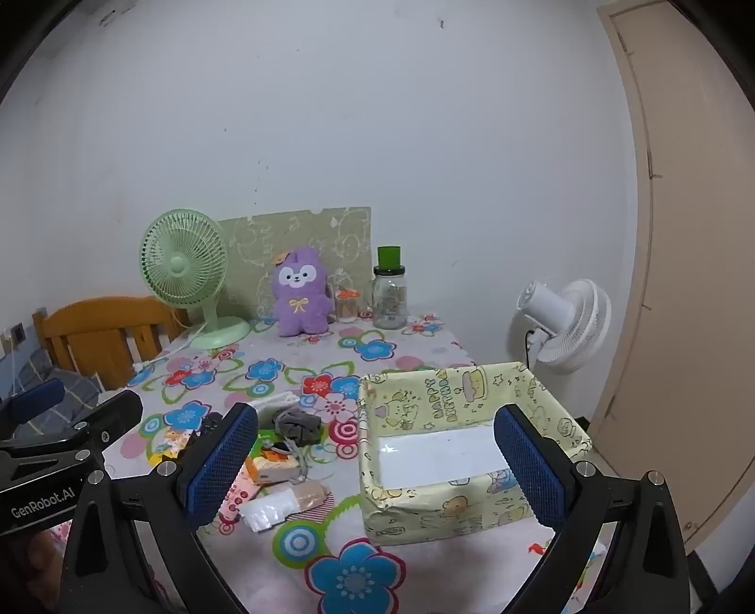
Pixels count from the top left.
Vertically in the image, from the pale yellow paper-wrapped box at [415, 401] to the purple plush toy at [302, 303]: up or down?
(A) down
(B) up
(B)
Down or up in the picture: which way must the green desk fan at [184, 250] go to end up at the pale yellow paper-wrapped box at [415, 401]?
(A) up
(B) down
(B)
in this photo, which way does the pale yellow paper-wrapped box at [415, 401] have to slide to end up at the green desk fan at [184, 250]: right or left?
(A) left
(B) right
(A)
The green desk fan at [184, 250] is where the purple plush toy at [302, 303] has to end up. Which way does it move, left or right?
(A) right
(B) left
(B)
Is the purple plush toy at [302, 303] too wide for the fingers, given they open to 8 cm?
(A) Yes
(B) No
(A)
